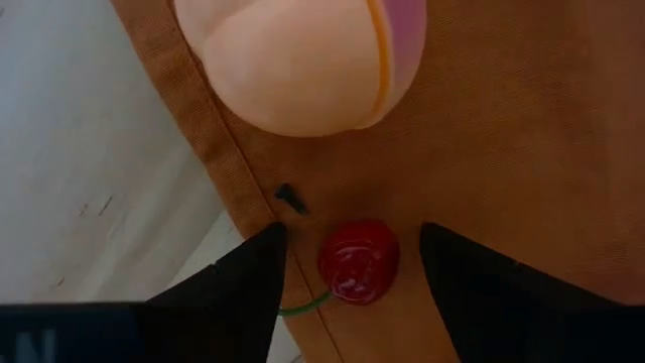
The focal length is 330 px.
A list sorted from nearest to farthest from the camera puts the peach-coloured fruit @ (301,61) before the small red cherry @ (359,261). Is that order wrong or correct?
correct
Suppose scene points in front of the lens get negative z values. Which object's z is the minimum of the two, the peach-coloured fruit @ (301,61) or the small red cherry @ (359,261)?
the small red cherry
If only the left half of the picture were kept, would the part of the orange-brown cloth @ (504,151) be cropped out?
yes
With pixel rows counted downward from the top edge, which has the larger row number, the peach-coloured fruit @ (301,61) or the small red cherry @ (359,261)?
the small red cherry
